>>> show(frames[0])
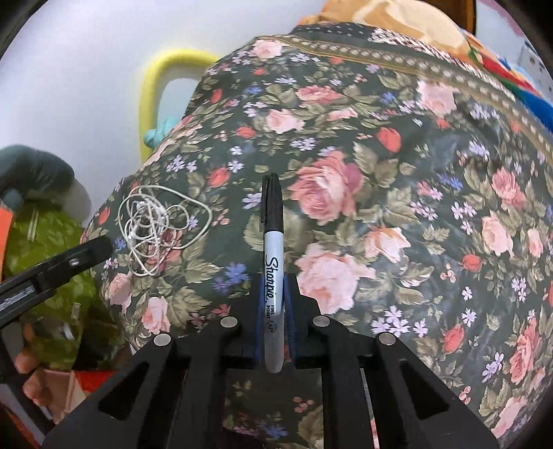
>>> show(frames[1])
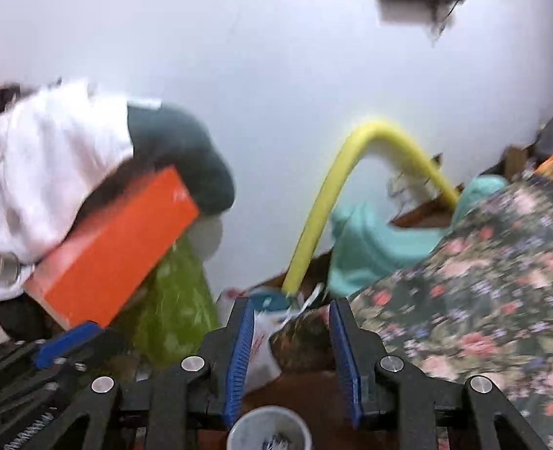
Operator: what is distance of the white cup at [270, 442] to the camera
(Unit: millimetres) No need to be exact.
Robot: The white cup at [270, 442] is at a depth of 644 millimetres.
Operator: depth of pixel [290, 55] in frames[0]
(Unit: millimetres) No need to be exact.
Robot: The distance between the lens and pixel [290, 55] in frames[0] is 258 millimetres.
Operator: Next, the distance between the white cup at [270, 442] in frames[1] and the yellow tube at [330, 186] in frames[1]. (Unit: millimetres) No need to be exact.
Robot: Measured point to point, the white cup at [270, 442] in frames[1] and the yellow tube at [330, 186] in frames[1] are 804 millimetres apart.
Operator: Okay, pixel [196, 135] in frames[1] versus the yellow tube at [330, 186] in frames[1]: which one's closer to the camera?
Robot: Checking pixel [196, 135] in frames[1] against the yellow tube at [330, 186] in frames[1], the one with less depth is pixel [196, 135] in frames[1].
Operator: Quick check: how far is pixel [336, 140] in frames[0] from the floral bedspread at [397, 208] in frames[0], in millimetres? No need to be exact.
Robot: The floral bedspread at [397, 208] in frames[0] lies at a distance from pixel [336, 140] in frames[0] of about 79 millimetres.
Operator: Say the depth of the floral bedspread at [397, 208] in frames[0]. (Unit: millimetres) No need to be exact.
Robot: From the lens, the floral bedspread at [397, 208] in frames[0] is about 154 millimetres away.
